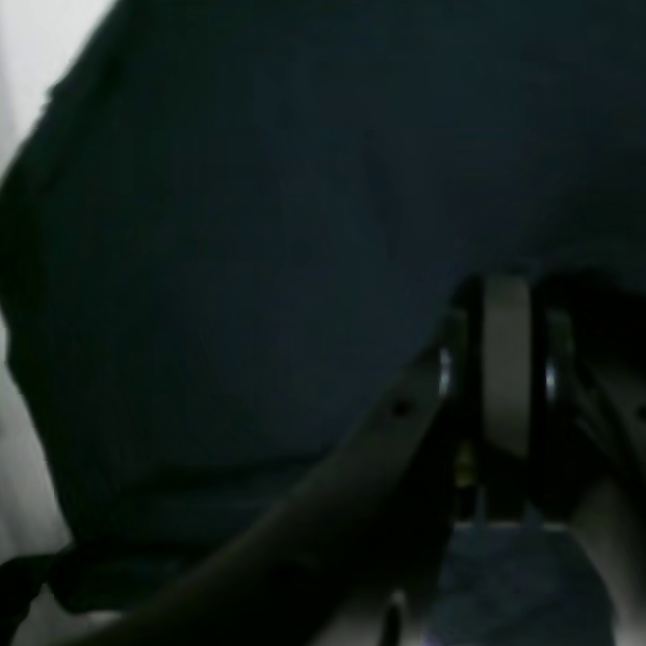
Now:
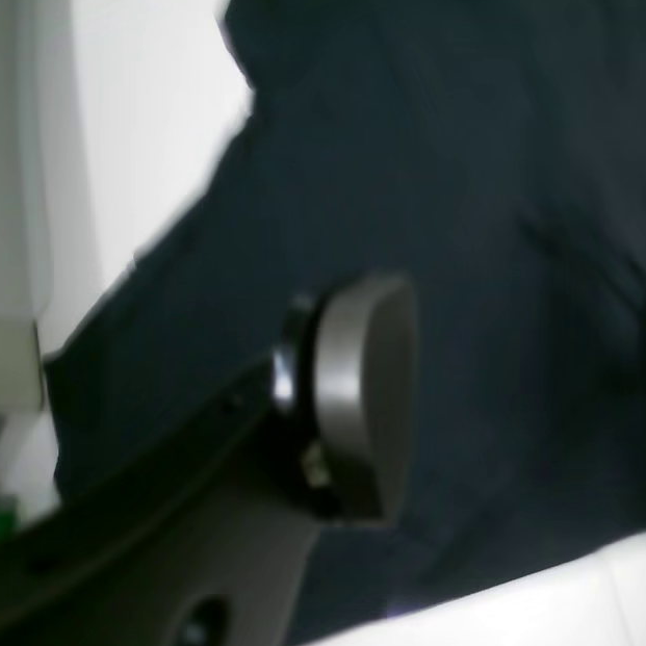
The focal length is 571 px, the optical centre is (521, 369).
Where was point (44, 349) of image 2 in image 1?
out of view
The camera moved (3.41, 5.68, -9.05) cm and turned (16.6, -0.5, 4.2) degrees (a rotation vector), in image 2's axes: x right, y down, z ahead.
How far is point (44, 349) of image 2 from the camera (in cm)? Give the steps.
In image 1: out of view, so can't triangulate
Depth by eye ≈ 61.3 cm
